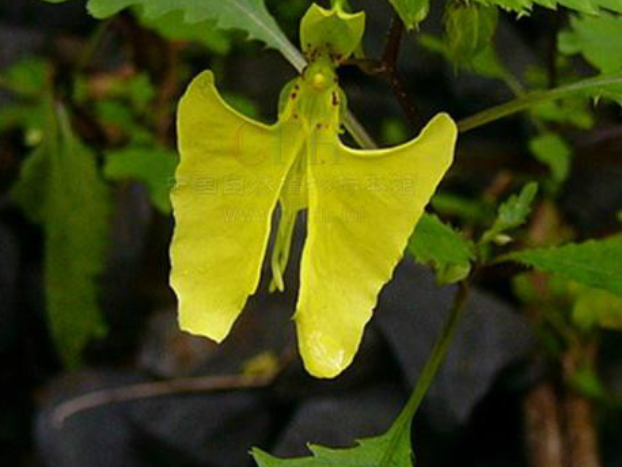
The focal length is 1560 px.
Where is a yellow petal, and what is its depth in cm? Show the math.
Position in the image: (223, 205)
Endpoints: (208, 337), (211, 72)
Size in the image = sqrt((211 - 208)^2 + (337 - 72)^2) = 265 px
True size: about 2.5 cm
Distance from the camera = focal length * true size / size in the image = 1560 * 2.5 / 265 = 14.7 cm
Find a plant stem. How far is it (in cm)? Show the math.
Position in the image: (435, 355)
Endpoints: (405, 421), (467, 283)
Size in the image = sqrt((467 - 405)^2 + (421 - 283)^2) = 151 px
True size: about 1.7 cm
Distance from the camera = focal length * true size / size in the image = 1560 * 1.7 / 151 = 17.6 cm
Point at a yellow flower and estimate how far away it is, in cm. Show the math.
Position in the image: (295, 182)
Endpoints: (170, 259), (454, 145)
Size in the image = sqrt((454 - 170)^2 + (259 - 145)^2) = 306 px
True size: about 2.9 cm
Distance from the camera = focal length * true size / size in the image = 1560 * 2.9 / 306 = 14.8 cm
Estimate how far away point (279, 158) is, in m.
0.153
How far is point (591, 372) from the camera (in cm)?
24.4
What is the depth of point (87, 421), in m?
0.253
